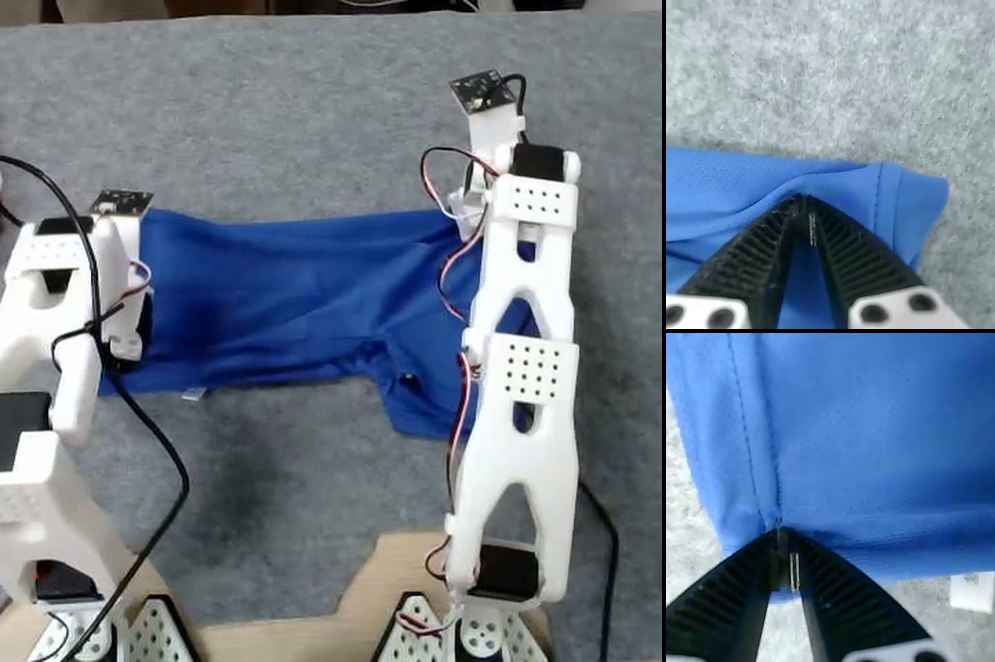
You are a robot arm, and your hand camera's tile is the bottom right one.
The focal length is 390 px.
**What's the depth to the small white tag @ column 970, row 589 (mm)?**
I'd say 147 millimeters.

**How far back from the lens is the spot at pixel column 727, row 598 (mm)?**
Close to 97 millimeters.

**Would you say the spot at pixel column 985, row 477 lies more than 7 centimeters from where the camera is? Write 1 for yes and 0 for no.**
1

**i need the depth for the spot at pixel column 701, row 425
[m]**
Approximately 0.100 meters.

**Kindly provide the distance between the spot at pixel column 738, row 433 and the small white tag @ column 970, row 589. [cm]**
I get 10.1 centimeters.

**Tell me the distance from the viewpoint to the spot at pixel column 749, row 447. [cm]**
Around 10.4 centimeters.

